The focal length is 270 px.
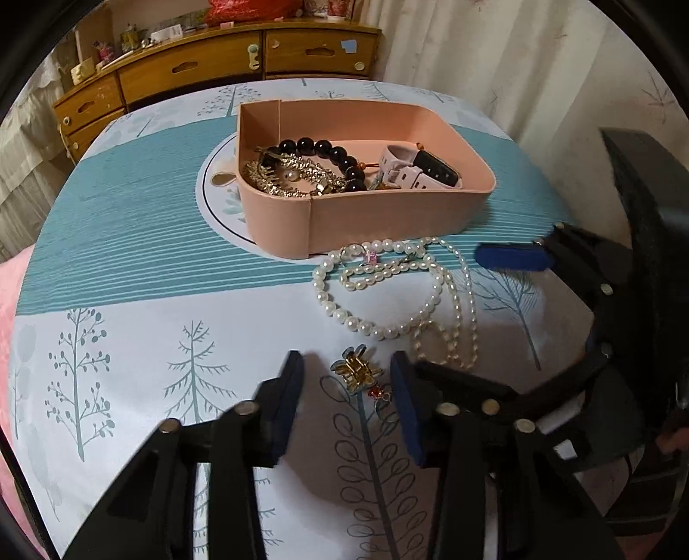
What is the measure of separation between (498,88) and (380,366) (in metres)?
0.508

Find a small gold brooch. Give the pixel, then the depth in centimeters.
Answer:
[360,375], 12.0 centimeters

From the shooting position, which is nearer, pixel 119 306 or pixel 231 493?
pixel 231 493

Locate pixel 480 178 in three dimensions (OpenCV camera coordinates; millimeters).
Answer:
(107, -88, 173)

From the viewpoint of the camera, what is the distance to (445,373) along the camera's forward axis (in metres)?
0.115

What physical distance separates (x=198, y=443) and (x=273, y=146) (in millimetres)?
227

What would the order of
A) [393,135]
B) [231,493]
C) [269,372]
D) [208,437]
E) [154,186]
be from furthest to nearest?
1. [393,135]
2. [154,186]
3. [269,372]
4. [208,437]
5. [231,493]

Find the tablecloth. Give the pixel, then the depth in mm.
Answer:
(129,267), 140 mm

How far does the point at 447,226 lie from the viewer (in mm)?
173

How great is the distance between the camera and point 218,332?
0.433 ft

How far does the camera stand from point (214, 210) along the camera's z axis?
0.556 feet

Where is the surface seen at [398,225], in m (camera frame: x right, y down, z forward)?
(0.034, -0.041, 0.157)

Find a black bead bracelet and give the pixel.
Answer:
[332,157]

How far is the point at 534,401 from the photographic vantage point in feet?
0.262

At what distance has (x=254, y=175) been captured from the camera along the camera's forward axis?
0.150 m

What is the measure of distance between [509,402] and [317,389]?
0.298 feet

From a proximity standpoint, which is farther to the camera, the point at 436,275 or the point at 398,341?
the point at 436,275

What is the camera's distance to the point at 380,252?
16.8cm

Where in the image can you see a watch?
(424, 168)

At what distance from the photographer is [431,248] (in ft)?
0.579

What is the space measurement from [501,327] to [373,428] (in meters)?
0.108
